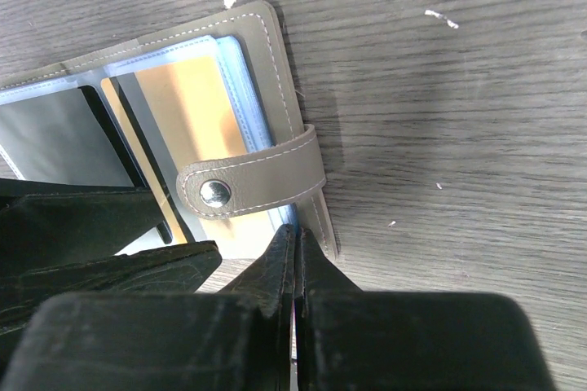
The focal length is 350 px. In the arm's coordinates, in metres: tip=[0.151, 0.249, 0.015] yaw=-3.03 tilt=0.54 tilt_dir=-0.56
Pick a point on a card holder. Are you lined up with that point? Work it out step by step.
Card holder: pixel (266, 179)
Where the gripper would land: (301, 228)
Error right in the image ≈ 0.000 m
Error up in the image ≈ 0.038 m
Image right, in the arm's axes = (cos(yaw), sin(yaw)) = (cos(-3.03), sin(-3.03)) = (-0.994, -0.111)
Image up, in the arm's axes = (-sin(yaw), cos(yaw)) = (0.111, -0.994)
Move = error right * image right + error up * image up = 0.000 * (-0.994, -0.111) + 0.038 * (0.111, -0.994) = (0.004, -0.038) m
Target = tip + move = (0.151, 0.249) + (0.004, -0.038) = (0.155, 0.211) m
Length of the move = sqrt(0.004^2 + (-0.038)^2) = 0.038 m
Lined up (within 0.02 m)? 0.038 >= 0.02, so no
